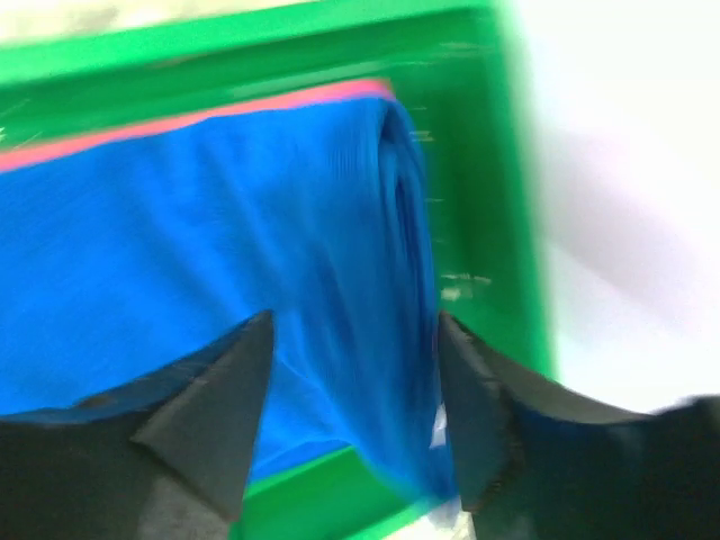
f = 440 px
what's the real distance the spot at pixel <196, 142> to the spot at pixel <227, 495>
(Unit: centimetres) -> Best guess: 14.7 cm.
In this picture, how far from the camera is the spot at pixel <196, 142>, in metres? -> About 0.192 m.
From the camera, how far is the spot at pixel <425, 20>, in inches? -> 7.6 in from the camera.
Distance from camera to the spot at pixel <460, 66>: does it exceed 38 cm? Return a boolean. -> false
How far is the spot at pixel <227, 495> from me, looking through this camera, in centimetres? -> The depth is 10.1 cm.
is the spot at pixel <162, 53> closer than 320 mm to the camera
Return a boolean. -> true
